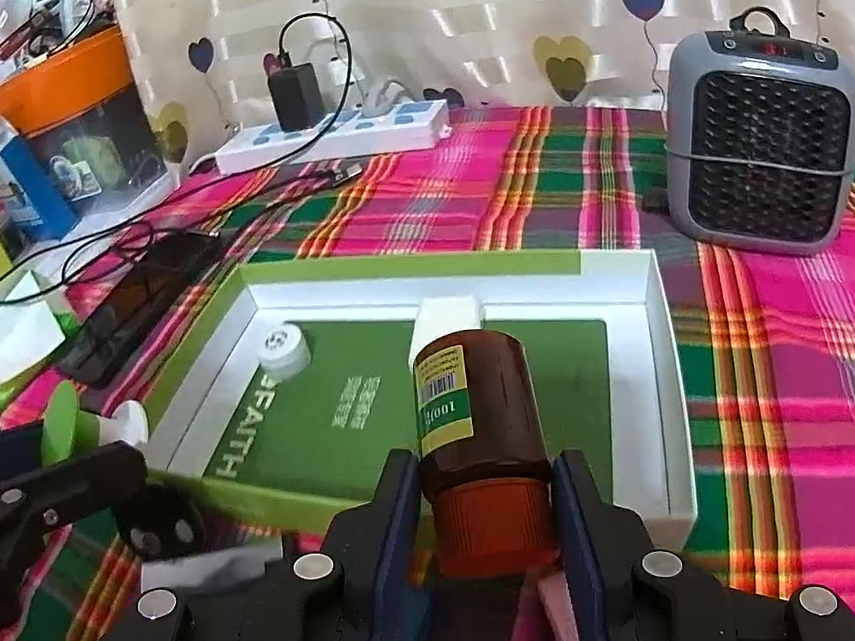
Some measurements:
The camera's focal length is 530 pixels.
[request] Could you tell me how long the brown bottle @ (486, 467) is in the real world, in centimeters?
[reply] 5.8 cm
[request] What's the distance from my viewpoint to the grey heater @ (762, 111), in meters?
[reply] 0.235 m
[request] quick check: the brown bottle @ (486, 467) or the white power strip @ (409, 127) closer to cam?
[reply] The brown bottle
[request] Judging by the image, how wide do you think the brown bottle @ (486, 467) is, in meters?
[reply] 0.028 m
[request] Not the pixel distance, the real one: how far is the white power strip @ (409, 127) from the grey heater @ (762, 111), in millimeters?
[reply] 316 mm
